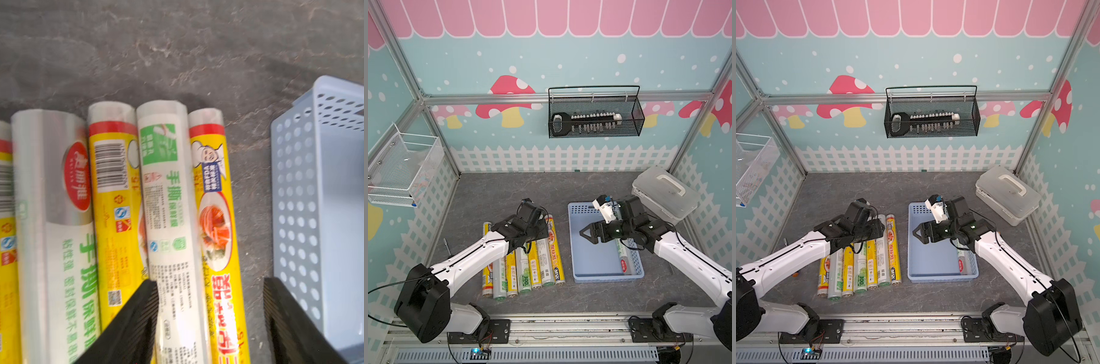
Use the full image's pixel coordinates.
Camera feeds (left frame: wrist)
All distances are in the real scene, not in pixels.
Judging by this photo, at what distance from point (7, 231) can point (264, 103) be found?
286 millimetres

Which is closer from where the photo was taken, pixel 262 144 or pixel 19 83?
pixel 19 83

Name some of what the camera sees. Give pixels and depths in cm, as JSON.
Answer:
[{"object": "basket", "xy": [295, 189], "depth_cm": 20.3}]

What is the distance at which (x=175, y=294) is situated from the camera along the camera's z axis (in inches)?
6.72

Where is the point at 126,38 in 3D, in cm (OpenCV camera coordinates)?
(-5.9, -14.7, 22.9)

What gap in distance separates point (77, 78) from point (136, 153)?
99 mm

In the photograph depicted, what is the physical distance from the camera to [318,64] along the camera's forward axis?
287 mm

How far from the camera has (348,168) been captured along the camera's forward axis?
0.277 m

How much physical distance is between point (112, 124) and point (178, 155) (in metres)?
0.061

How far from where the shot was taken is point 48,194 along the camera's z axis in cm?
15.9

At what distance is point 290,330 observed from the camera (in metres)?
0.059

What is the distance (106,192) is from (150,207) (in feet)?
0.122

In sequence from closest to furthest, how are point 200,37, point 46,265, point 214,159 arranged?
point 46,265, point 214,159, point 200,37

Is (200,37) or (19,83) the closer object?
(19,83)

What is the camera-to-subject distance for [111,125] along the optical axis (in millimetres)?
180

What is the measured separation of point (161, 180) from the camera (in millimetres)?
177

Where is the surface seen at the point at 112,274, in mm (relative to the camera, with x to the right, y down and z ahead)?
(-54, 69, 171)

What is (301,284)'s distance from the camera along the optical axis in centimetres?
19.0
